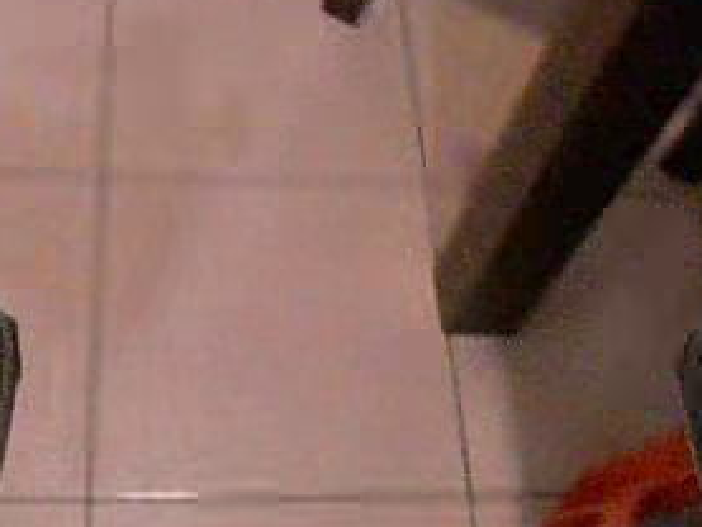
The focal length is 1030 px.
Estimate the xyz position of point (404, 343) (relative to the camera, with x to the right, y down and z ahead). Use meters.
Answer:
(0.044, 0.067, 0.868)

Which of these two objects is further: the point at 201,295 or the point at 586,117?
the point at 201,295

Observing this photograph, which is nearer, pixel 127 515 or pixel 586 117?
pixel 586 117

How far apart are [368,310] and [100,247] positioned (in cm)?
23.3

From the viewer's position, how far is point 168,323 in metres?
0.84

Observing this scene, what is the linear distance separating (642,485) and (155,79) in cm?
57.2

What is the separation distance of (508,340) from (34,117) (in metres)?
0.46

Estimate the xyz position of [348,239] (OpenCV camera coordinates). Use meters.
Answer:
(-0.003, -0.021, 0.910)

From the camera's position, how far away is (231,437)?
797 mm

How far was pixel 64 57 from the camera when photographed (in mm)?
953

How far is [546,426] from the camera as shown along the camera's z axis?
852 millimetres

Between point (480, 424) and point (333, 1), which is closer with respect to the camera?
point (480, 424)

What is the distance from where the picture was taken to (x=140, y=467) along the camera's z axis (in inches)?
30.26

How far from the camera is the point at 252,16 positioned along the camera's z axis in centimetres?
102.6

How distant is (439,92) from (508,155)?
307 mm

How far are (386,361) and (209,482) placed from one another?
0.596ft

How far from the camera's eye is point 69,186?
88.3cm

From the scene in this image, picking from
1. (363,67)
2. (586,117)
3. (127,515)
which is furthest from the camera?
(363,67)

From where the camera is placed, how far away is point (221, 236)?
0.89 m

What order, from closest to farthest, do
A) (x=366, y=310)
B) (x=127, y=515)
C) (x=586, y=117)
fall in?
(x=586, y=117) < (x=127, y=515) < (x=366, y=310)

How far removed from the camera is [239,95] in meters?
0.97

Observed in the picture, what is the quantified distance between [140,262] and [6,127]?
0.18 metres

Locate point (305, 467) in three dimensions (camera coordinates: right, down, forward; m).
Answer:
(-0.036, 0.159, 0.795)
